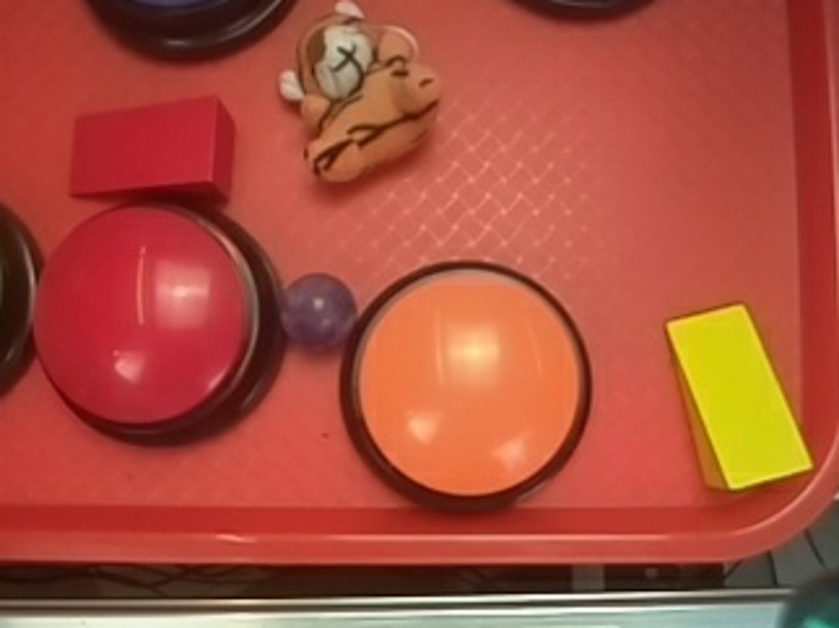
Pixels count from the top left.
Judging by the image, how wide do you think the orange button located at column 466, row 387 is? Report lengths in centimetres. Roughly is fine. About 8 cm, judging by the image.
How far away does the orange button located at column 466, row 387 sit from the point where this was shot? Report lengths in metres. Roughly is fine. It's roughly 0.27 m from the lens.
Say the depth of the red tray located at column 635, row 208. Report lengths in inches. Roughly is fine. Approximately 12 in.
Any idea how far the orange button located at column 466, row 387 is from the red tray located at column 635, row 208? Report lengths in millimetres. ~96 mm
